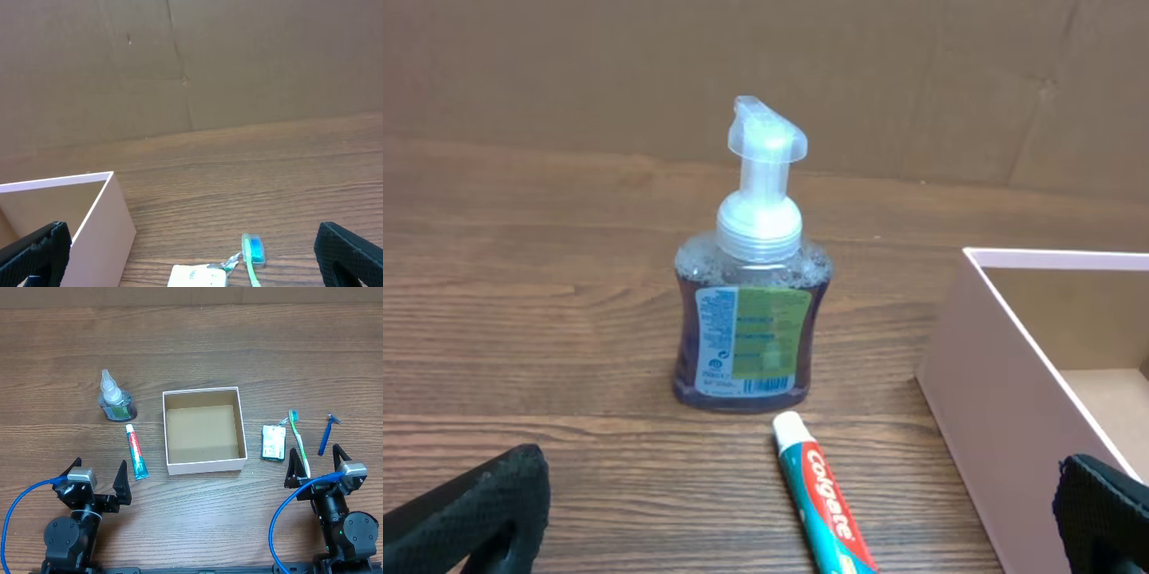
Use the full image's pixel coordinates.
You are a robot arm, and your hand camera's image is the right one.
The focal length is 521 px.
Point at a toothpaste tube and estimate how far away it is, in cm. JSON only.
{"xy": [823, 514], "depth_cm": 24.4}
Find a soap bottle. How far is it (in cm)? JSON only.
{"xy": [749, 303], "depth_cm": 25.4}
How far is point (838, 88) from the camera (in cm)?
56.4
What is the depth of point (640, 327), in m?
0.356
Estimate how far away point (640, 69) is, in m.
0.528
